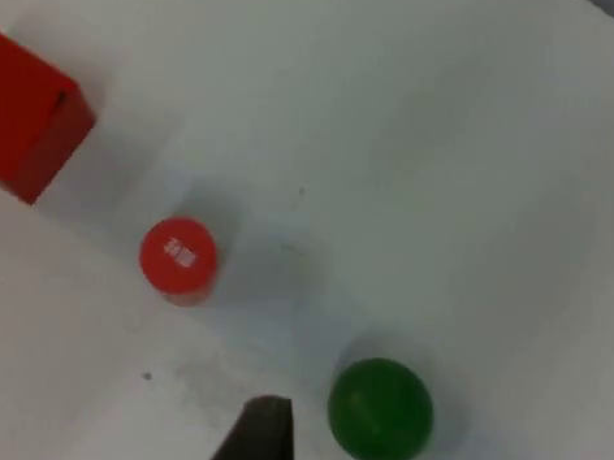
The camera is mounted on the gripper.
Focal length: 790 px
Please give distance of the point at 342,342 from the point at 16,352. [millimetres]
Straight-line distance, the point at 342,342 to the point at 16,352: 138 millimeters.
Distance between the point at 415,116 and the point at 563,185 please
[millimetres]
The point at 415,116 and the point at 563,185 are 79 millimeters apart.
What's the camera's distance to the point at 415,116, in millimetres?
By my estimate, the point at 415,116 is 379 millimeters from the camera.
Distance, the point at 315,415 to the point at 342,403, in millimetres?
A straight line from the point at 315,415 to the point at 342,403 would be 32 millimeters long.
